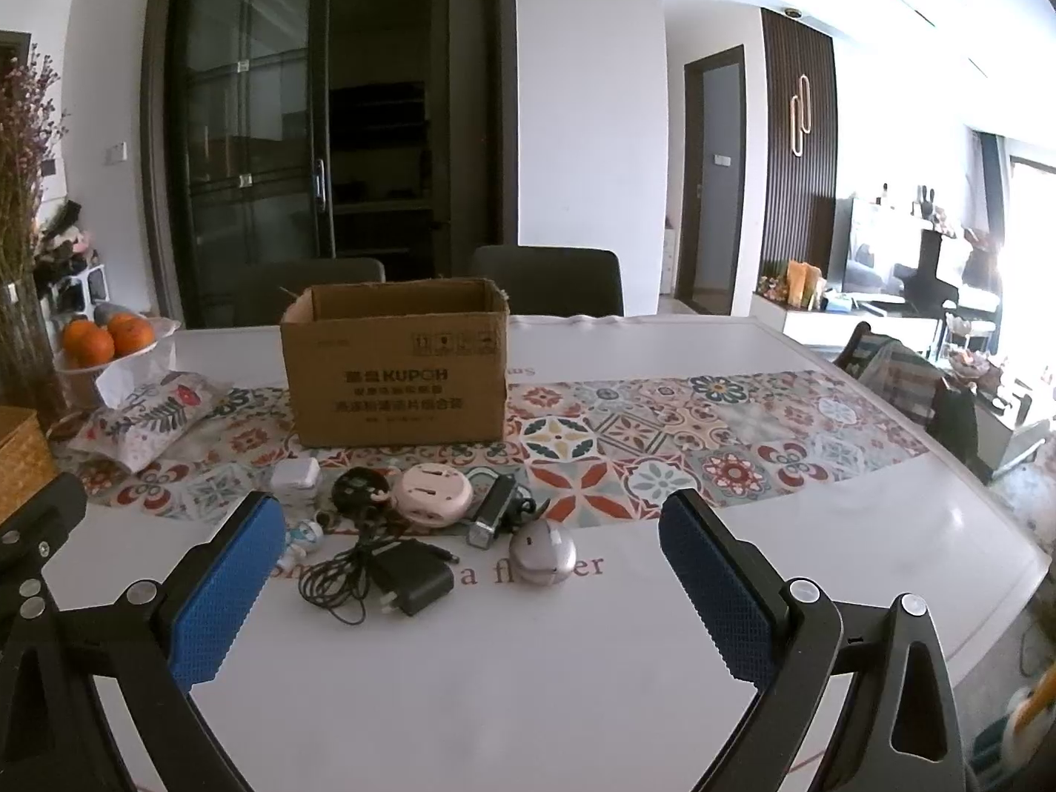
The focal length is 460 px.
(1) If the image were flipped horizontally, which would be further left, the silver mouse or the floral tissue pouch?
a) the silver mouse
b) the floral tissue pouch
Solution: a
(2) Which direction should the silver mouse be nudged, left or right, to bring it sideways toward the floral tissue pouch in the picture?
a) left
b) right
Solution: a
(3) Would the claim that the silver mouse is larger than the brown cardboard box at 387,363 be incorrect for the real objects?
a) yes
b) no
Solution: a
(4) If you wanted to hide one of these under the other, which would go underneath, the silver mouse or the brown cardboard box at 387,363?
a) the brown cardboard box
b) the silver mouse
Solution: b
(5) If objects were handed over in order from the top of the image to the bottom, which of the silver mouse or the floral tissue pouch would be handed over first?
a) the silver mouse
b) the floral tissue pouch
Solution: b
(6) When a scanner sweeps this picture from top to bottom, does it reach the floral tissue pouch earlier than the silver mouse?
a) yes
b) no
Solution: a
